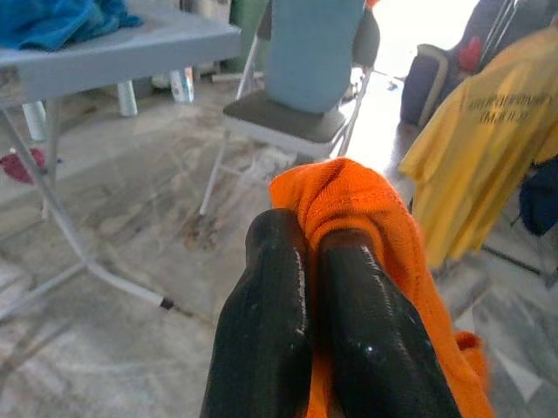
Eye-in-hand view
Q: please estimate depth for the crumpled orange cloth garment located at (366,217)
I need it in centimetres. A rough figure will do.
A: 9
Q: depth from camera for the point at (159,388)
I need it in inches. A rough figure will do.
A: 32
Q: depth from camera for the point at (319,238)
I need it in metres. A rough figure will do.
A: 0.08
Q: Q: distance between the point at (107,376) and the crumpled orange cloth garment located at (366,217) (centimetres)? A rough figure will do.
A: 93
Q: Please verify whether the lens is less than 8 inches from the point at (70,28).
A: No
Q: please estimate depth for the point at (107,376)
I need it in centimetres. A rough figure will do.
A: 82
